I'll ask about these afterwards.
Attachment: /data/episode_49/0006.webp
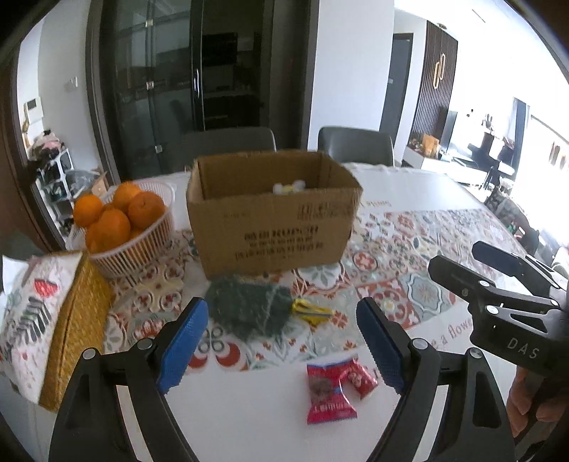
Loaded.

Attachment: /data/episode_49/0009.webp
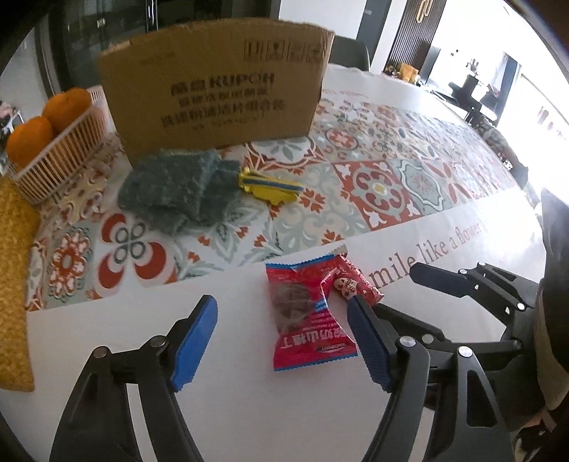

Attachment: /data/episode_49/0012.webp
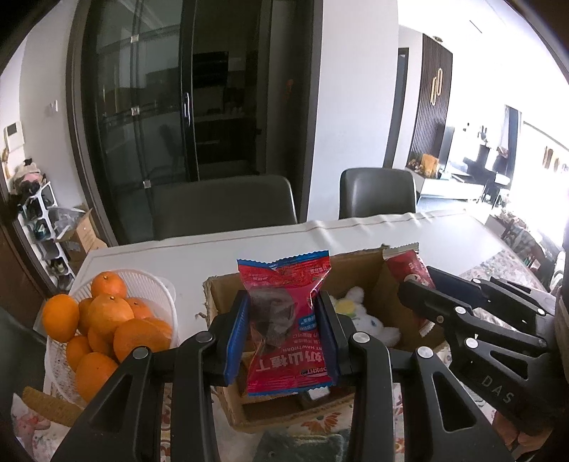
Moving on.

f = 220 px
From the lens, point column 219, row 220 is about 20.7 inches away.
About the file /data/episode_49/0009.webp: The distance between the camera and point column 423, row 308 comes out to 6.8 inches.
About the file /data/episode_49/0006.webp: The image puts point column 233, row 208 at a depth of 9.9 inches.
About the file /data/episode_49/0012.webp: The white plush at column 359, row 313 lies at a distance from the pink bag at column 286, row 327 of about 7.2 inches.
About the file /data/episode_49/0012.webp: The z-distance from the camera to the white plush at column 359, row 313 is 9.9 inches.
